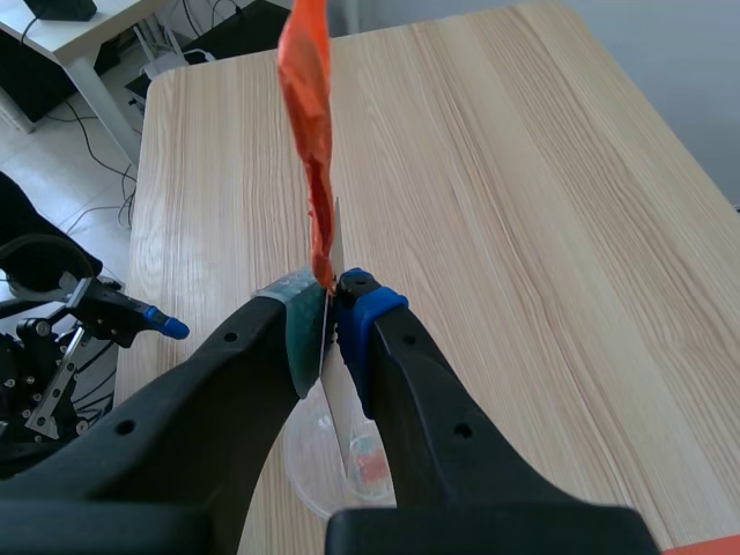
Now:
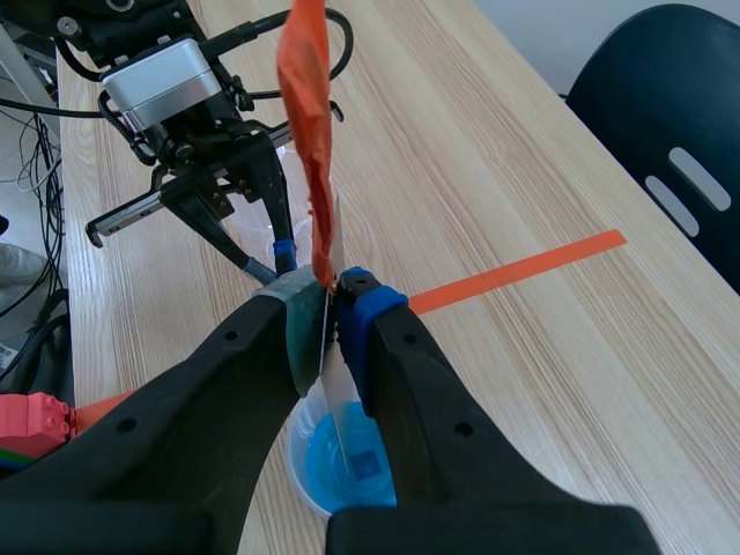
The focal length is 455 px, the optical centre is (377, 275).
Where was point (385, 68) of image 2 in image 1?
[509, 179]
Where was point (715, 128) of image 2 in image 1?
out of view
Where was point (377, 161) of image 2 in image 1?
[485, 326]
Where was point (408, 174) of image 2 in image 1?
[526, 354]
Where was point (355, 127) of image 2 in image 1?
[462, 267]
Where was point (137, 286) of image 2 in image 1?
hidden
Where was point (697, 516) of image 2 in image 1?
out of view
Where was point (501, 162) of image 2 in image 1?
[659, 355]
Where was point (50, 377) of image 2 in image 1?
hidden
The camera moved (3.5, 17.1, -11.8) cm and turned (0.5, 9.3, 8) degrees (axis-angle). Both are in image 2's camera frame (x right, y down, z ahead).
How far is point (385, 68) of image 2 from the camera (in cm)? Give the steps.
Match in image 1: (509, 179)
Lens distortion: small
Corrected for the turn = (509, 179) rotated by (-0.5, -9.3, -8) degrees = (418, 174)
Disparity in y = 174 - 68 = 106 px
Pixels from centre = 174 - 275 = -101 px
Depth = (focal length · move down - pixels from centre · move ahead) / disparity = (455 · 17.1 - (-101) · (-11.8)) / 106 = (7780.5 - 1191.8) / 106 = 6588.7 / 106 = 62.2 cm
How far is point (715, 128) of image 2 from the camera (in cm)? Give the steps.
Match in image 1: out of view, so can't triangulate
Depth ≈ 55.2 cm
